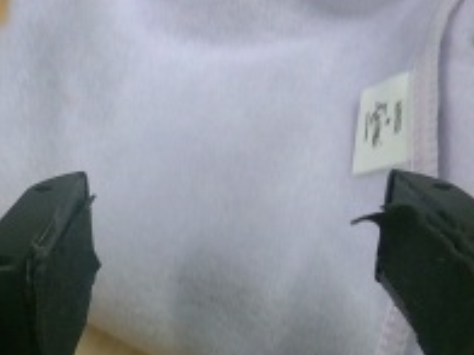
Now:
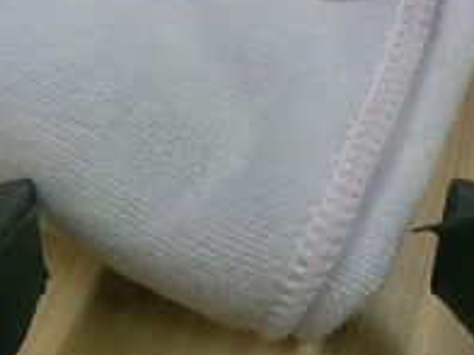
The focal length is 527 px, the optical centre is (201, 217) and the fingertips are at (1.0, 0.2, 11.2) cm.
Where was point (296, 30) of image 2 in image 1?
[339, 206]
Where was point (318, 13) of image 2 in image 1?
[354, 190]
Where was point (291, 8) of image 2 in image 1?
[334, 190]
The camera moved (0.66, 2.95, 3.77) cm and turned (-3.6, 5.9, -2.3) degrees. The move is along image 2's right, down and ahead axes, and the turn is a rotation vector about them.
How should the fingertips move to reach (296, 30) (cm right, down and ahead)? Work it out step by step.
In image 1: (339, 206)
Lens distortion: small
Without the rotation = (339, 206) rotated by (3.6, -5.9, 2.3) degrees = (284, 178)
Disparity in y = 178 - 30 = 148 px
Pixels from centre = 178 - 217 = -39 px
Depth = (focal length · move down - pixels from centre · move ahead) / disparity = (527 · 2.95 - (-39) · 3.77) / 148 = (1554.65 - (-147.03)) / 148 = 1701.68 / 148 = 11.5 cm
Right of the camera = (x - centre x) · depth / focal length = (296 - 201) · 11.5 / 527 = 2.1 cm
Down from the camera = (y - centre y) · depth / focal length = (30 - 217) · 11.5 / 527 = -4.1 cm
From the fingertips = (right, down, depth) - fingertips = (2.1, -4.1, 11.5) - (1.0, 0.2, 11.2) = (1.1, -4.3, 0.3) cm
If I closed now, would that point be between the fingertips? no
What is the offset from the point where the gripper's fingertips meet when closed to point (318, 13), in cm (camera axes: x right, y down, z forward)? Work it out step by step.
In image 1: (354, 190)
Lens distortion: small
Without the rotation = (354, 190) rotated by (3.6, -5.9, 2.3) degrees = (299, 163)
Disparity in y = 163 - 13 = 150 px
Pixels from centre = 163 - 217 = -54 px
Depth = (focal length · move down - pixels from centre · move ahead) / disparity = (527 · 2.95 - (-54) · 3.77) / 150 = (1554.65 - (-203.58)) / 150 = 1758.23 / 150 = 11.7 cm
Right of the camera = (x - centre x) · depth / focal length = (318 - 201) · 11.7 / 527 = 2.6 cm
Down from the camera = (y - centre y) · depth / focal length = (13 - 217) · 11.7 / 527 = -4.5 cm
From the fingertips = (right, down, depth) - fingertips = (2.6, -4.5, 11.7) - (1.0, 0.2, 11.2) = (1.6, -4.7, 0.5) cm
If I closed now, would that point be between the fingertips? no
